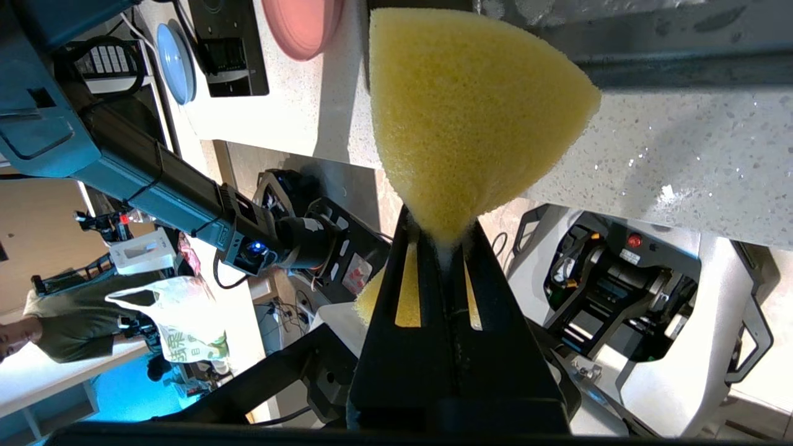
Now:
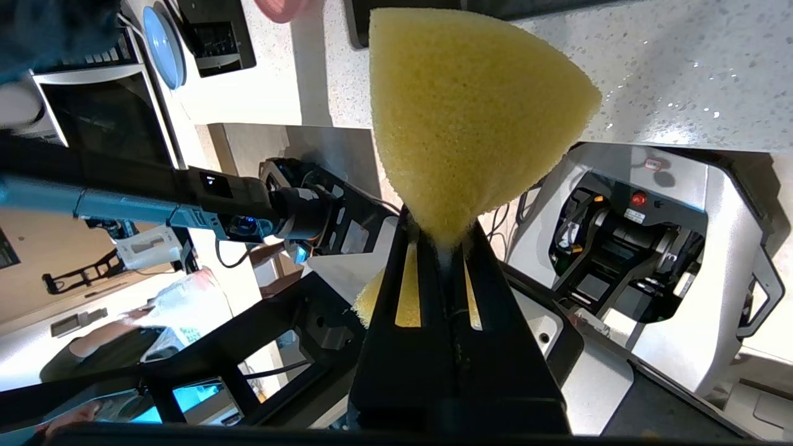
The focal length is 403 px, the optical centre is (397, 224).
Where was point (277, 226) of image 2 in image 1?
[282, 256]
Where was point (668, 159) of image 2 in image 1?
hidden
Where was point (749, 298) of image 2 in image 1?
[738, 343]
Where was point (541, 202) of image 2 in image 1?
[538, 236]
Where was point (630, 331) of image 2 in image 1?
[622, 367]
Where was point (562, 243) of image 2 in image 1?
[558, 276]
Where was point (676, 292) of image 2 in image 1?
[668, 333]
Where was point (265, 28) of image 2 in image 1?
[281, 60]
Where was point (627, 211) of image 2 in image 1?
[622, 251]
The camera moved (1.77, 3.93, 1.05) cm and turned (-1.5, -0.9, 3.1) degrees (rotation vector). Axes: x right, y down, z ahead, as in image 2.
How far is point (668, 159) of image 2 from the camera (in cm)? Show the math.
Same point in image 1: hidden, so can't triangulate
Estimated depth ≈ 80.2 cm
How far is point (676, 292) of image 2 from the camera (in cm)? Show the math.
Same point in image 1: (668, 333)
Lens distortion: small
With the camera's turn undone = (668, 333) rotated by (1.5, 0.9, -3.1) degrees = (681, 308)
Parallax in y = 308 − 292 = 16 px
Pixels from centre = 308 − 224 = 84 px
Depth = (focal length × move down − pixels from centre × move ahead) ÷ parallax = (403 × 3.93 − 84 × 1.05) ÷ 16 = (1583.79 − 88.2) ÷ 16 = 1495.59 ÷ 16 = 93.5 cm
